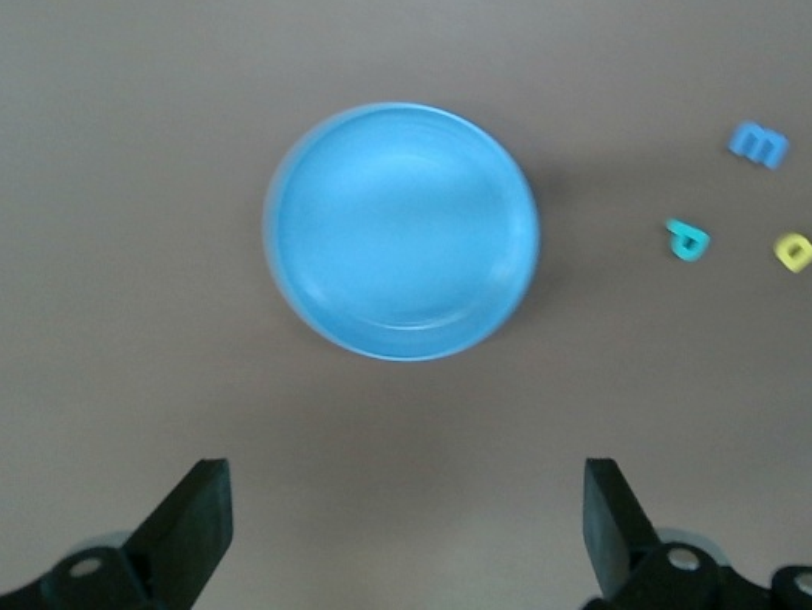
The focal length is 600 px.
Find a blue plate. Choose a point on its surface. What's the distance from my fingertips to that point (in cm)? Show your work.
Where the fingertips would meet: at (409, 472), depth ~ 16.4 cm
Blue plate: at (402, 222), depth ~ 46.0 cm
Forward = object depth - fingertip depth = 46.0 - 16.4 = 29.6 cm
Right of the fingertips ~ -2.3 cm
Down from the fingertips ~ -8.0 cm
Total distance = sqrt(forward**2 + right**2 + down**2) = sqrt(29.6**2 + (-2.3)**2 + (-8.0)**2) = 30.7 cm
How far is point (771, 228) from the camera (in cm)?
46.6
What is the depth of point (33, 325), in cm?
49.4
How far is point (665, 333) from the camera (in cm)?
49.0
